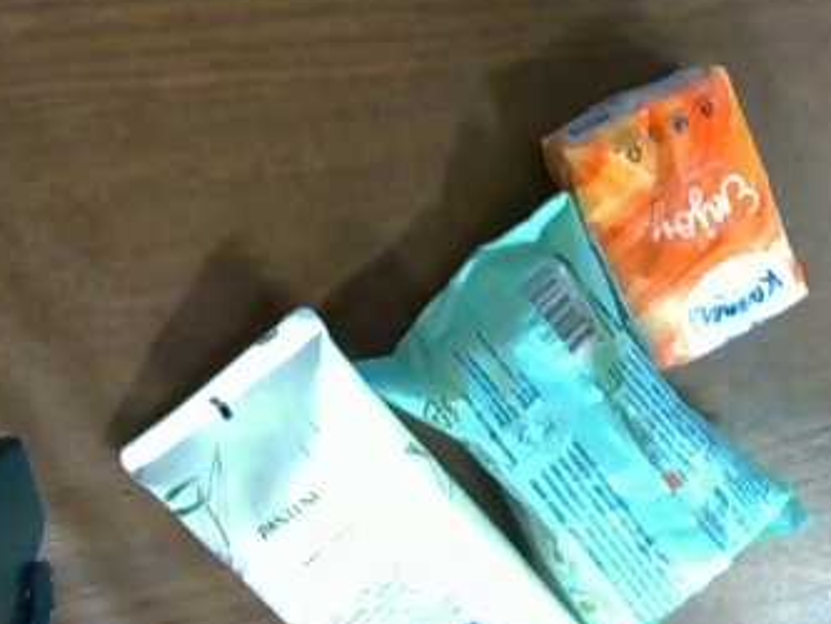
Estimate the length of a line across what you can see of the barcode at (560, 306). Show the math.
Physical size: about 2.3 cm
Edges: (538, 273), (585, 343)
Size in the image = sqrt((585 - 538)^2 + (343 - 273)^2) = 84 px
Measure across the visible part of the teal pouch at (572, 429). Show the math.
Physical size: about 11.2 cm
Edges: (456, 274), (696, 593)
Size in the image = sqrt((696 - 456)^2 + (593 - 274)^2) = 399 px
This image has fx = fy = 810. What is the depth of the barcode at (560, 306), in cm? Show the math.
Distance from the camera = focal length * physical size / size in the image = 810 * 2.3 / 84 = 22.2 cm
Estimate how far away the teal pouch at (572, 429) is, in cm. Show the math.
Distance from the camera = focal length * physical size / size in the image = 810 * 11.2 / 399 = 22.7 cm
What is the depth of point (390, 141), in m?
0.234
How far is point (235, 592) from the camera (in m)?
0.248
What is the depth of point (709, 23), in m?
0.243
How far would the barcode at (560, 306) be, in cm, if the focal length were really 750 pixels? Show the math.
Distance from the camera = focal length * physical size / size in the image = 750 * 2.3 / 84 = 20.5 cm
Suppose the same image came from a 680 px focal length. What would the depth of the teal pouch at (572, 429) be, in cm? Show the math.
Distance from the camera = focal length * physical size / size in the image = 680 * 11.2 / 399 = 19.1 cm
